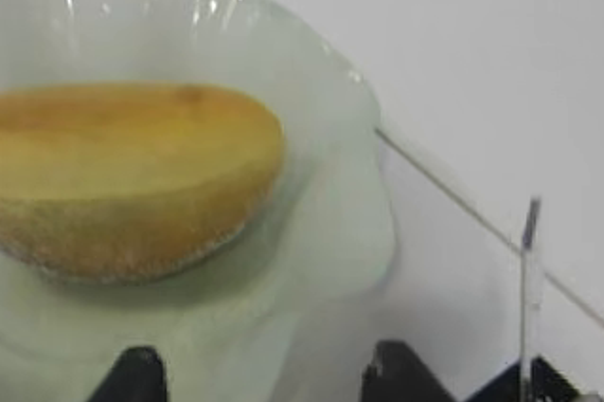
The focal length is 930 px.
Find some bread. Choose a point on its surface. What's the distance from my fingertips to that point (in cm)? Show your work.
Where the fingertips would meet: at (260, 371), depth: about 12.1 cm
Bread: at (99, 182), depth: about 29.8 cm
Ahead = object depth - fingertip depth = 29.8 - 12.1 = 17.7 cm
Right of the fingertips: about -5.3 cm
Down from the fingertips: about -2.3 cm
Distance = sqrt(ahead^2 + right^2 + down^2) = sqrt(17.7^2 + (-5.3)^2 + (-2.3)^2) = 18.6 cm
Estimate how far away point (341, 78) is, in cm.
34.4
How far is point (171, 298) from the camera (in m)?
0.335
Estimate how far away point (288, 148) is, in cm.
34.5
